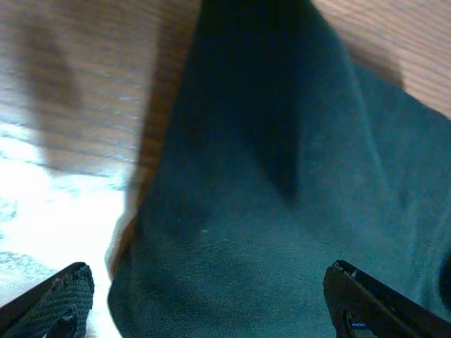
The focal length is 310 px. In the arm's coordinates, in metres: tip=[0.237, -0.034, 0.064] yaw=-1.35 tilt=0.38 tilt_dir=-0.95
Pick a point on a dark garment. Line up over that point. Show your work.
Dark garment: at (231, 225)
Where the gripper would land: (160, 192)
Error right in the image ≈ 0.040 m
Error up in the image ≈ -0.023 m
Image right, in the arm's axes = (cos(yaw), sin(yaw)) = (cos(-1.35), sin(-1.35)) = (0.219, -0.976)
Image up, in the arm's axes = (-sin(yaw), cos(yaw)) = (0.976, 0.219)
Move = error right · image right + error up · image up = 0.040 · (0.219, -0.976) + (-0.023) · (0.976, 0.219) = (-0.014, -0.044) m
Target = tip + move = (0.237, -0.034) + (-0.014, -0.044) = (0.223, -0.078) m
Distance to move = √((-0.014)² + (-0.044)²) = 0.046 m
Lined up before moving (within 0.02 m)? 0.046 ≥ 0.02, so no
